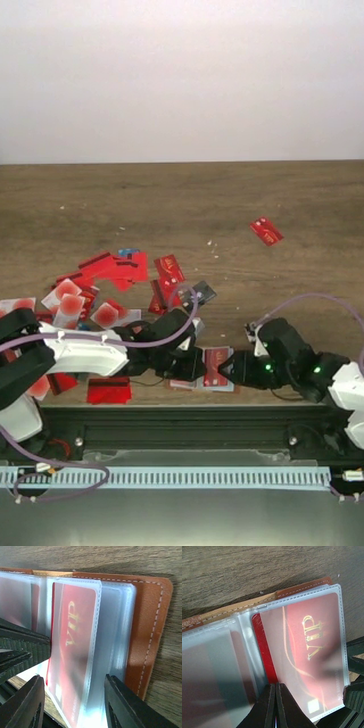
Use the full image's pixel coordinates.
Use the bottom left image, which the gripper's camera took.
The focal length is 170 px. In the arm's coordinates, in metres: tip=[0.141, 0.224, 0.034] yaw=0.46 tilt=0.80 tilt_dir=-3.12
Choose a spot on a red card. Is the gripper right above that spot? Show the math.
Red card: at (72, 629)
Spot straight below the gripper: (77, 683)
Error right in the picture ≈ -0.007 m
Error up in the picture ≈ 0.031 m
Picture right, in the arm's axes = (cos(yaw), sin(yaw)) = (cos(0.46), sin(0.46)) = (0.896, 0.444)
Picture up, in the arm's axes = (-sin(yaw), cos(yaw)) = (-0.444, 0.896)
Move = error right · picture right + error up · picture up = -0.007 · (0.896, 0.444) + 0.031 · (-0.444, 0.896) = (-0.020, 0.025) m
Target = tip + move = (0.141, 0.224) + (-0.020, 0.025) = (0.121, 0.249) m
Distance to move = √((-0.020)² + 0.025²) = 0.032 m
Lined up (within 0.02 m)? 0.032 ≥ 0.02, so no
